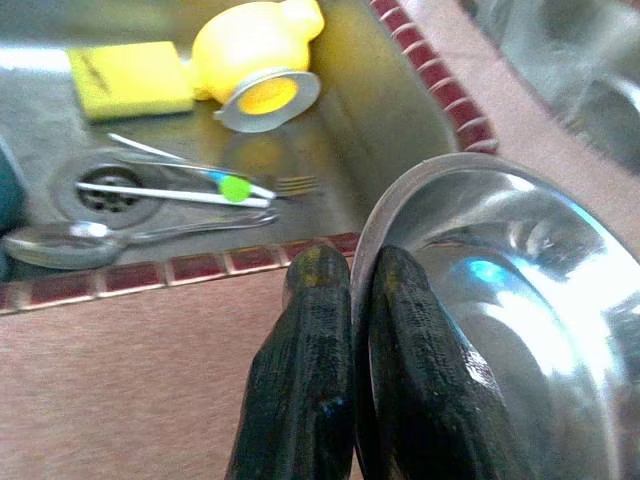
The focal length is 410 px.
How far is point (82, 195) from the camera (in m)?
0.304
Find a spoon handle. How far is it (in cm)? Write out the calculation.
Position in the image: (227, 222)
Edges: (126, 238), (278, 215)
Span in the image = √((278 − 126)² + (238 − 215)²) = 154 px
Actual span ≈ 11.8 cm
Distance from the camera = focal length × actual span / span in the image = 410 × 11.8 / 154 = 31.4 cm
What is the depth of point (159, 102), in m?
0.341
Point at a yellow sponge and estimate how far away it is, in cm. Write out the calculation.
Position in the image: (138, 79)
Edges: (127, 45), (134, 115)
Span in the image = √((134 − 127)² + (115 − 45)²) = 70 px
Actual span ≈ 6.2 cm
Distance from the camera = focal length × actual span / span in the image = 410 × 6.2 / 70 = 36.3 cm
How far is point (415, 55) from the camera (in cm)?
26.8
